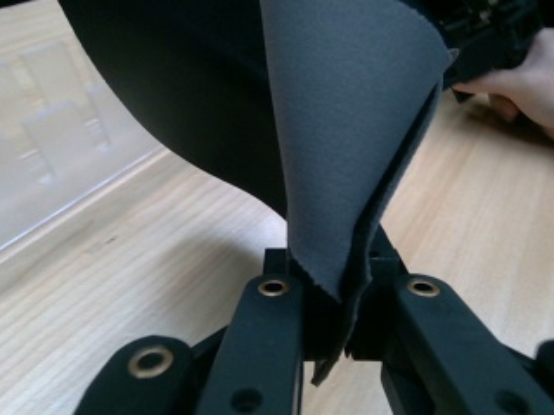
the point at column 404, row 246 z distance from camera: 267 mm
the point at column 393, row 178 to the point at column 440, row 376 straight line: 38 mm
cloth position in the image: column 355, row 156
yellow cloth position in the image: Not in the image
